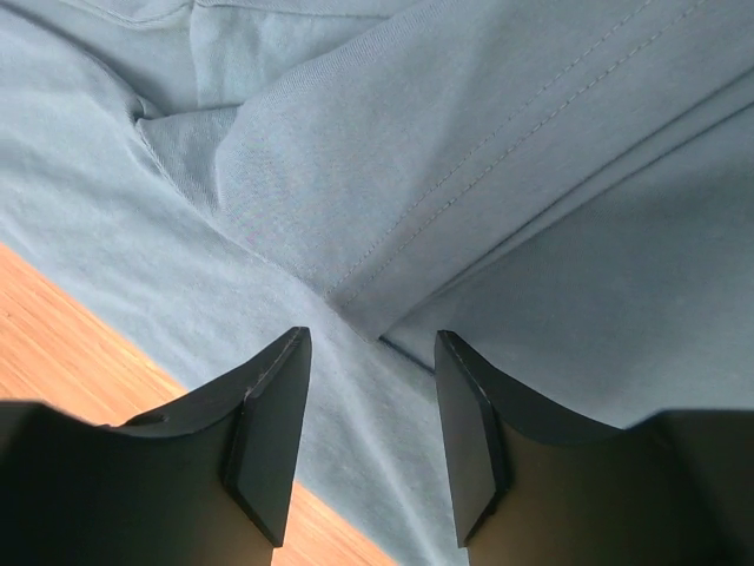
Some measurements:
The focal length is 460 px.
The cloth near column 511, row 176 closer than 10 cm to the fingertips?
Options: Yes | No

Yes

